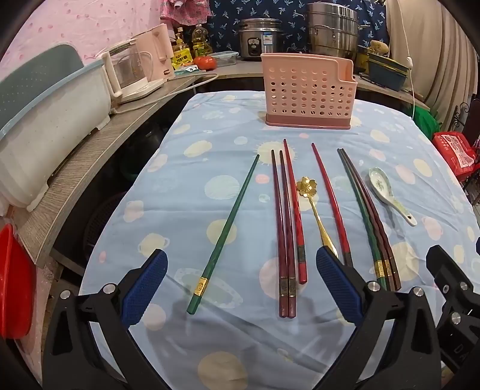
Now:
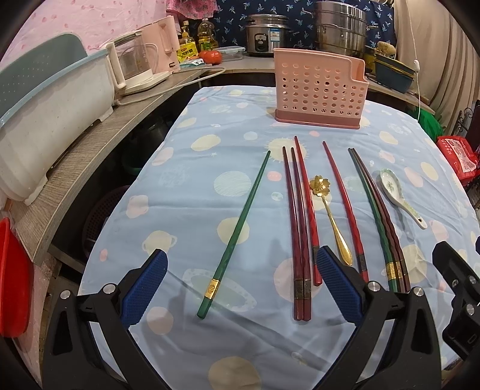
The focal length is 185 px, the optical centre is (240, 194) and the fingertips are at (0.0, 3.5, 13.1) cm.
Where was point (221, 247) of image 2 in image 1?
[209, 247]
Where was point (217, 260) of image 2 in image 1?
[206, 260]
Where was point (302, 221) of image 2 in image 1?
[288, 222]
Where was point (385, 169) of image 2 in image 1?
[374, 168]
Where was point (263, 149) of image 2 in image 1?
[252, 153]
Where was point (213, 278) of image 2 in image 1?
[202, 277]
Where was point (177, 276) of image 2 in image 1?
[169, 275]
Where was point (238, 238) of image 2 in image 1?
[225, 239]
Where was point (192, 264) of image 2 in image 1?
[183, 264]
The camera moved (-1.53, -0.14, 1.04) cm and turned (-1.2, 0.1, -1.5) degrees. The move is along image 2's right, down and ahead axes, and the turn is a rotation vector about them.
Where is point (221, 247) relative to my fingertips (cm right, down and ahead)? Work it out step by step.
In image 1: (209, 247)
Lens distortion: too large to triangulate
Depth ~ 18.7 cm
Right of the camera ~ -2.0 cm
Down from the camera ~ 5.5 cm
Offset = (right, down, depth) - fingertips = (-2.0, 5.5, 18.7) - (0.0, 3.5, 13.1) = (-2.0, 2.0, 5.6) cm
Would closing now pinch that exact spot? no
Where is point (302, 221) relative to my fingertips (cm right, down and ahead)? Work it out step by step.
In image 1: (288, 222)
Lens distortion: too large to triangulate
Depth ~ 19.4 cm
Right of the camera ~ 6.8 cm
Down from the camera ~ 3.0 cm
Offset = (right, down, depth) - fingertips = (6.8, 3.0, 19.4) - (0.0, 3.5, 13.1) = (6.8, -0.5, 6.3) cm
Would closing now pinch that exact spot? no
